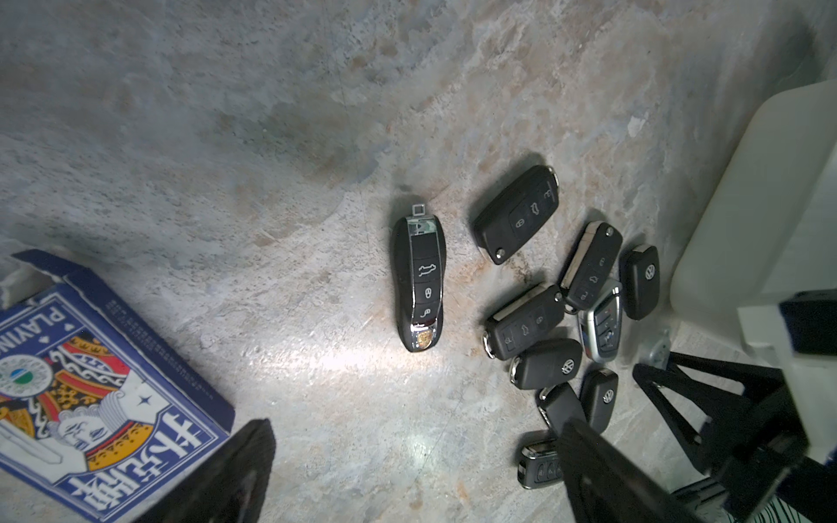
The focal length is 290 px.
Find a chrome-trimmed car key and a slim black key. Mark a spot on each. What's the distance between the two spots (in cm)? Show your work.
Chrome-trimmed car key: pixel (420, 253), depth ≈ 15.6 cm
Slim black key: pixel (524, 205), depth ≈ 17.7 cm
Difference across the image ≈ 6.9 cm
Depth difference = 17.7 − 15.6 = 2.1 cm
Total distance = √(difference across the image² + depth difference²) = √(6.9² + 2.1²) = 7.2 cm
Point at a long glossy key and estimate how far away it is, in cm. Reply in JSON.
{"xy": [600, 244], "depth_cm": 21.6}
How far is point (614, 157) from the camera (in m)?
0.22
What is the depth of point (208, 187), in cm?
12.8
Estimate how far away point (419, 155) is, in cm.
16.2
